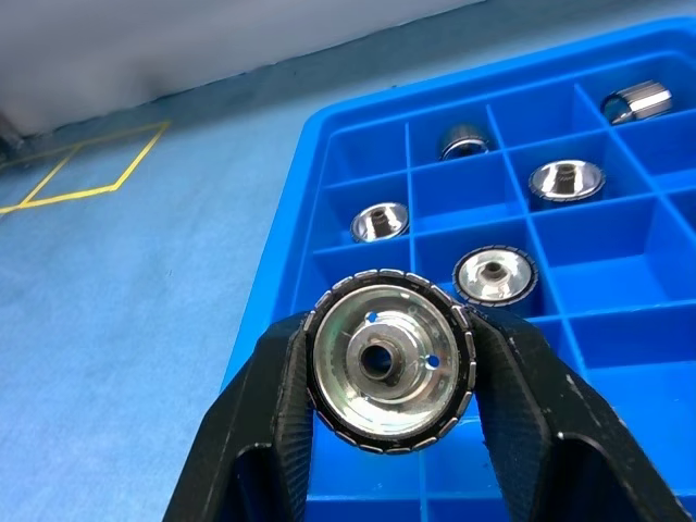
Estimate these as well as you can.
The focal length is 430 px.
**What distance is the spot at (611, 418) from the camera at? A rough figure will do.**
6 centimeters

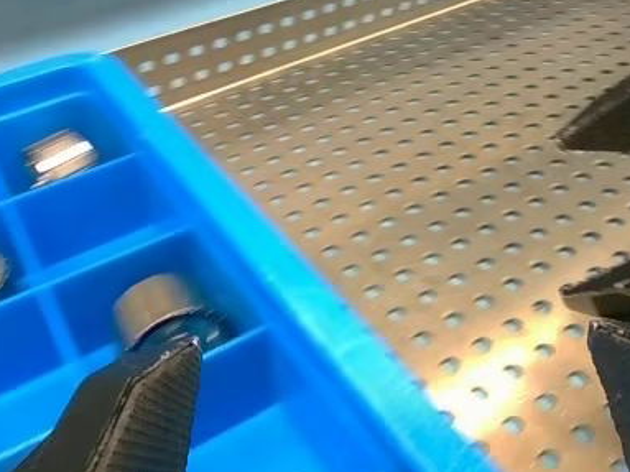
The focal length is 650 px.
**What distance is the spot at (533, 362) from the camera at? A rough figure will do.**
21 centimeters

